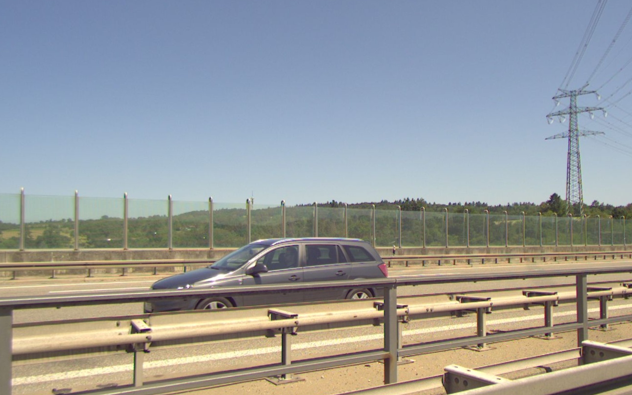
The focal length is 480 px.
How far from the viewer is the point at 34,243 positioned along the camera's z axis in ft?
66.3

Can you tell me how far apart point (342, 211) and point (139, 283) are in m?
14.0

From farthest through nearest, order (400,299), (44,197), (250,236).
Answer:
(250,236), (44,197), (400,299)

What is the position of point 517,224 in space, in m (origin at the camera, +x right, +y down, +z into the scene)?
(15.29, 1.95, 36.08)

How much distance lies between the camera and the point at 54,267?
19.6m

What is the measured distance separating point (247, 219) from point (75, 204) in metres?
8.07

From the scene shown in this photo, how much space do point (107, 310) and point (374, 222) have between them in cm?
2052

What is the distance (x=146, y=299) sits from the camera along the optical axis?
12.1 m

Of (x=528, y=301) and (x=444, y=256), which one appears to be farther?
(x=444, y=256)

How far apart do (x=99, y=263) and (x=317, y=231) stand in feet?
37.5

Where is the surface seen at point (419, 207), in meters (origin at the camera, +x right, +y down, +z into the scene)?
(6.77, 0.67, 31.23)

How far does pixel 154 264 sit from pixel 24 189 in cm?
603

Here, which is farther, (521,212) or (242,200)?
(521,212)

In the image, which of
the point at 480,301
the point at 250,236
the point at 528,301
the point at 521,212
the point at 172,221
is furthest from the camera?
the point at 521,212

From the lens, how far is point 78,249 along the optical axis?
2089 cm

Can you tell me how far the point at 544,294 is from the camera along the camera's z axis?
6.32 metres

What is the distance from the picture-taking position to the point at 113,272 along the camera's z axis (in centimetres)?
2061

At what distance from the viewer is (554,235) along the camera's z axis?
38.0 meters

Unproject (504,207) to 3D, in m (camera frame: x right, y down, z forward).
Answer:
(13.83, 0.72, 35.02)

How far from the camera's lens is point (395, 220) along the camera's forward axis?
30033 mm

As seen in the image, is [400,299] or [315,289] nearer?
[400,299]

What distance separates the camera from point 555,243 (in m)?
37.7

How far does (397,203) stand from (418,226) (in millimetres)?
2472
